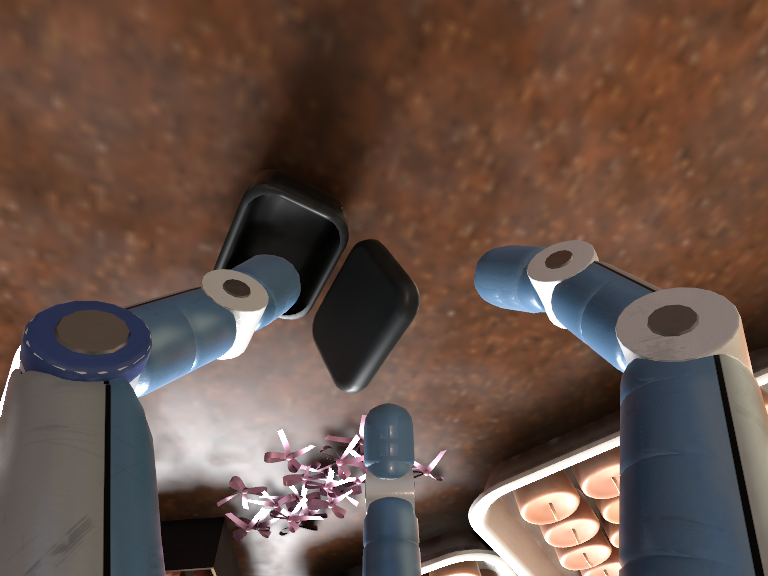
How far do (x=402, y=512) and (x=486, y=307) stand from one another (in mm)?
92

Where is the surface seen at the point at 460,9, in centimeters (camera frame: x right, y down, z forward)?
(2.3, -8.4, 12.5)

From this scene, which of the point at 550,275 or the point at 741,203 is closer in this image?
the point at 550,275

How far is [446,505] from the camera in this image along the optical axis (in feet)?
0.868

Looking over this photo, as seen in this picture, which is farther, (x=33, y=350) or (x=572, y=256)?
(x=572, y=256)

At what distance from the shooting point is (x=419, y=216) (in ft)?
0.520

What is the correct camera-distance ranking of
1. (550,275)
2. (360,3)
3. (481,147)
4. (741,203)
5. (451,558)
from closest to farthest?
(550,275), (360,3), (481,147), (741,203), (451,558)

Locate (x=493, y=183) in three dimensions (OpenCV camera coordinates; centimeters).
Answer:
(4.1, -3.9, 15.4)

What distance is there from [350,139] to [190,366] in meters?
0.092

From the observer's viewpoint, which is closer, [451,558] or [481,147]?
[481,147]

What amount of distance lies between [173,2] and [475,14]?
8.8cm

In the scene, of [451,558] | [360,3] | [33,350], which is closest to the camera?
[33,350]

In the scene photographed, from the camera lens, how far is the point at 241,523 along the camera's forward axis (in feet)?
0.808

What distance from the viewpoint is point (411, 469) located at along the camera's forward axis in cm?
14.3

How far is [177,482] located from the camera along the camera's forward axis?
0.227 metres

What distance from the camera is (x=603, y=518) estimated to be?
10.59 inches

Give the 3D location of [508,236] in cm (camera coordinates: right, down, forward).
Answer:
(5.0, -2.1, 16.7)

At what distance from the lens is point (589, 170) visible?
155 mm

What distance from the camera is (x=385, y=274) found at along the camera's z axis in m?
0.122

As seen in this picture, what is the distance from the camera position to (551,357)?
0.205 metres

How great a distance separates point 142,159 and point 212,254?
3.9cm

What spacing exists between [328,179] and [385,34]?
0.160 ft

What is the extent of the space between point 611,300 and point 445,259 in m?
0.092
